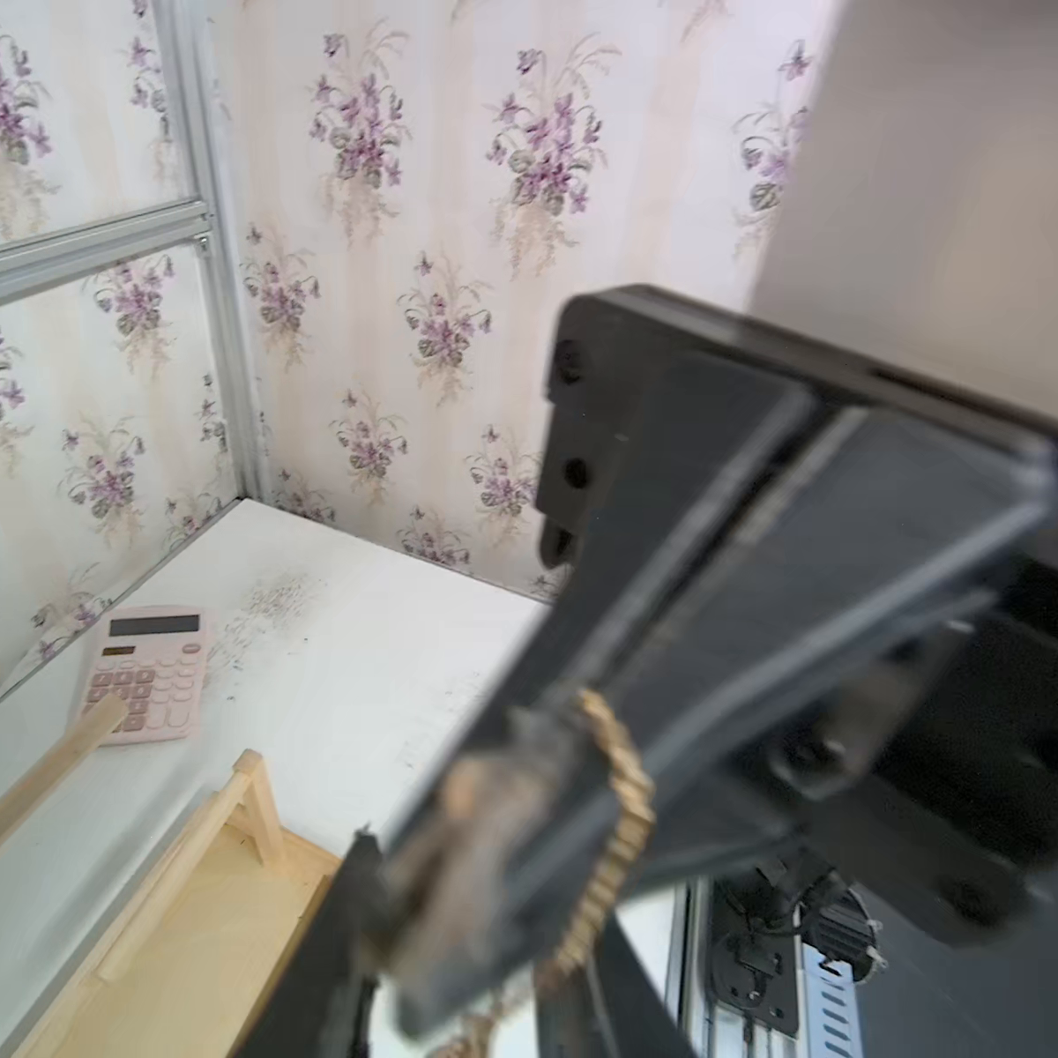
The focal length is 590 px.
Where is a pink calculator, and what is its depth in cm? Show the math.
Position in the image: (152, 644)
Edges: (131, 741), (151, 607)
Size in pixels = sqrt((151 - 131)^2 + (741 - 607)^2) = 135 px
True size ≈ 14.5 cm
Depth = focal length * true size / size in pixels = 590 * 14.5 / 135 = 63.4 cm
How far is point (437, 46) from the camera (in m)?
0.586
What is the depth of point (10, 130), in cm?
54.0
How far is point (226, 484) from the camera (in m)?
0.940
